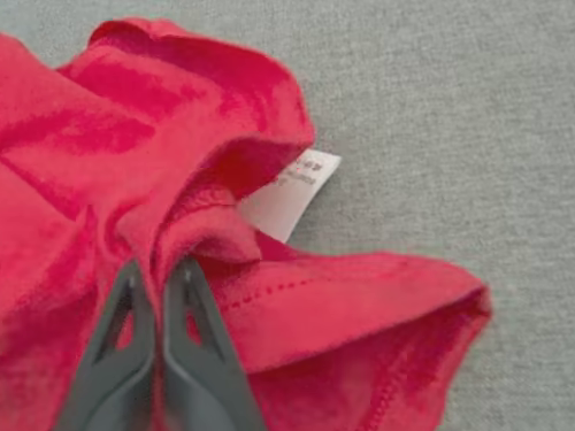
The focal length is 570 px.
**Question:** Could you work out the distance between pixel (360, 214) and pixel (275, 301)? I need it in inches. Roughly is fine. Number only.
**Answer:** 2

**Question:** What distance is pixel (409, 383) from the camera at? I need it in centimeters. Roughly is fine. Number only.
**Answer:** 14

